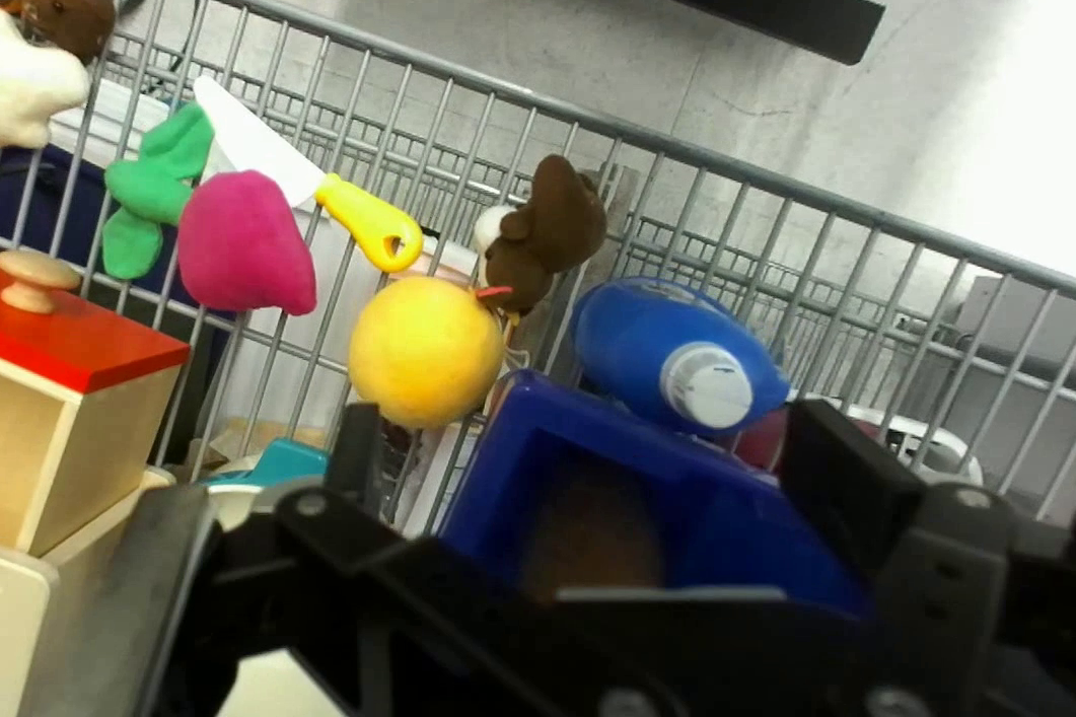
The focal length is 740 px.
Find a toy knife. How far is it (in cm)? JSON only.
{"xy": [367, 224], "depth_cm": 33.5}
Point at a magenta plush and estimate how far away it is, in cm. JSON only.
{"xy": [243, 239], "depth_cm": 31.4}
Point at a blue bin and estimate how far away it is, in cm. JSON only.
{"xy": [581, 407], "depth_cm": 21.9}
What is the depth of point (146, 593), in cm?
9.3
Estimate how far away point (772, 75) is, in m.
1.003
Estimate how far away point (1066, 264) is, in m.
1.007
